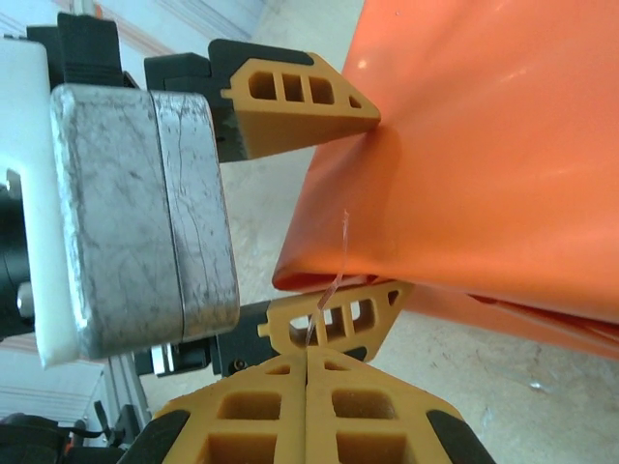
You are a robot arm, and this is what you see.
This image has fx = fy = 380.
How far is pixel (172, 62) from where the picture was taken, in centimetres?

About 12.1 centimetres from the camera.

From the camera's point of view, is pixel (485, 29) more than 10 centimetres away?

Yep.

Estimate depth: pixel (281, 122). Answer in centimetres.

I'd say 14.2 centimetres.

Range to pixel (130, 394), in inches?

20.0 inches.

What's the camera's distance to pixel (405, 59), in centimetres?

16.1 centimetres.

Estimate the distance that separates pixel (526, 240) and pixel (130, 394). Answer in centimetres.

Estimated: 55.6 centimetres.

